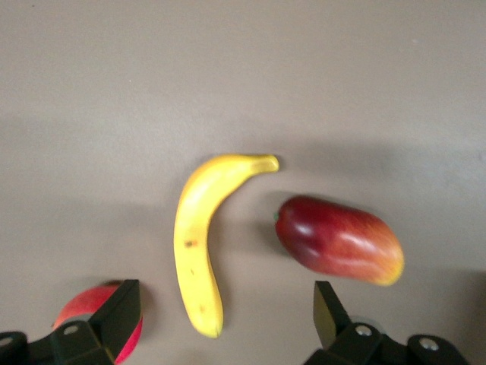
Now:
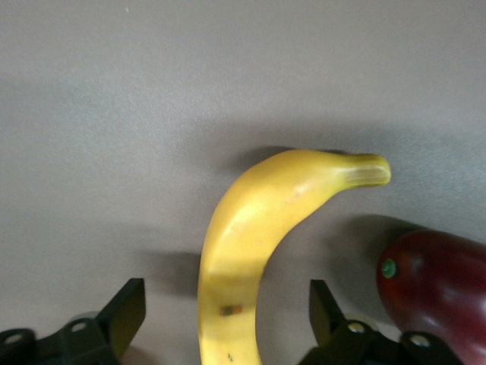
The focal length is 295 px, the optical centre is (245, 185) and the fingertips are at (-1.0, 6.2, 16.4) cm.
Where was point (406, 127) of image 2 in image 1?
[292, 137]
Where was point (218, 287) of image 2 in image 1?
[183, 231]
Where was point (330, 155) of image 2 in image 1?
[243, 156]
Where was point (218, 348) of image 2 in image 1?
[185, 266]
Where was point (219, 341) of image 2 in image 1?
[185, 262]
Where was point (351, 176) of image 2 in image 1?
[255, 167]
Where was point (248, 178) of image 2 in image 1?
[198, 171]
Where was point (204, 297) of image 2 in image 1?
[176, 238]
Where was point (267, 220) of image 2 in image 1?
[209, 194]
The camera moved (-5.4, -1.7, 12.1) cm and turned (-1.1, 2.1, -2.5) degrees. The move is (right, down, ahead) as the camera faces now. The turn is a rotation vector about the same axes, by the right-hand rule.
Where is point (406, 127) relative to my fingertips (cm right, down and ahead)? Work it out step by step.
Same point in image 1: (292, 137)
Lens distortion: small
Without the rotation = (292, 137) rotated by (1.1, -2.1, 2.5) degrees = (283, 133)
Parallax in x = 283 − 406 = -123 px
Pixels from centre = 283 − 245 = 38 px
Depth = (focal length × move right − pixels from centre × move ahead) ÷ parallax = (295 × (-5.4) − 38 × 12.1) ÷ (-123) = (-1593 − 459.8) ÷ (-123) = -2052.8 ÷ (-123) = 16.7 cm
Right of the camera = (x − centre x) × depth ÷ focal length = (406 − 245) × 16.7 ÷ 295 = 9.1 cm
Down from the camera = (y − centre y) × depth ÷ focal length = (127 − 185) × 16.7 ÷ 295 = -3.3 cm
From the fingertips = (right, down, depth) − fingertips = (9.1, -3.3, 16.7) − (-1.0, 6.2, 16.4) = (10.1, -9.5, 0.3) cm
If I closed now, would that point be between the fingertips? no
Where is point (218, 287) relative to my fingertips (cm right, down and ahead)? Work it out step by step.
Same point in image 1: (183, 231)
Lens distortion: small
Without the rotation = (183, 231) rotated by (1.1, -2.1, 2.5) degrees = (170, 223)
Parallax in y = 223 − 287 = -64 px
Pixels from centre = 223 − 185 = 38 px
Depth = (focal length × move down − pixels from centre × move ahead) ÷ parallax = (295 × (-1.7) − 38 × 12.1) ÷ (-64) = (-501.5 − 459.8) ÷ (-64) = -961.3 ÷ (-64) = 15.0 cm
Right of the camera = (x − centre x) × depth ÷ focal length = (218 − 245) × 15.0 ÷ 295 = -1.4 cm
Down from the camera = (y − centre y) × depth ÷ focal length = (287 − 185) × 15.0 ÷ 295 = 5.2 cm
From the fingertips = (right, down, depth) − fingertips = (-1.4, 5.2, 15.0) − (-1.0, 6.2, 16.4) = (-0.4, -1.0, -1.4) cm
If I closed now, would that point be between the fingertips? maybe
